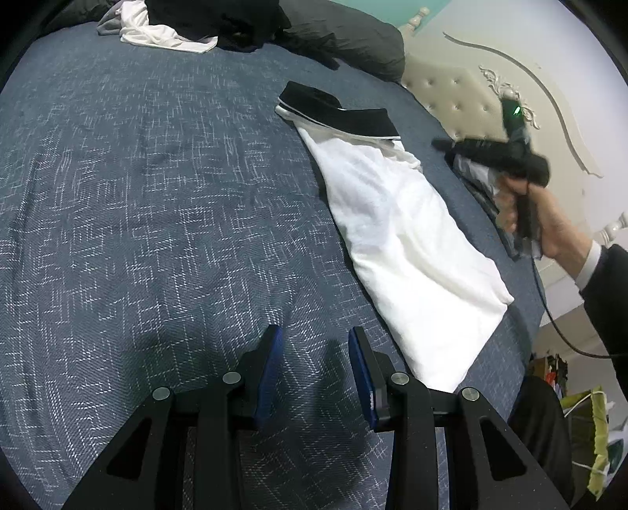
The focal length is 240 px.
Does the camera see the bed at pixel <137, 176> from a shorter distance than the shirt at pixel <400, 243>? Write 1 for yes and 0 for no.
1
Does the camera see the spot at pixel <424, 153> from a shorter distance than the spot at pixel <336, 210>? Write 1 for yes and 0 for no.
0
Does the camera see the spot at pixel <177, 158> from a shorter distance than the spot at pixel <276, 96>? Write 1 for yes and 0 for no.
1
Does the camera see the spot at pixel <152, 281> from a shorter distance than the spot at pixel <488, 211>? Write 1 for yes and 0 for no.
1
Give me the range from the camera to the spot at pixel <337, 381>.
Approx. 0.128 m.
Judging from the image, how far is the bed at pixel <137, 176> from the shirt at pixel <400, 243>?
Approx. 0.193 m.
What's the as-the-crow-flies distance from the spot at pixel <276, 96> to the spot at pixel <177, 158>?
Approx. 0.192 m.
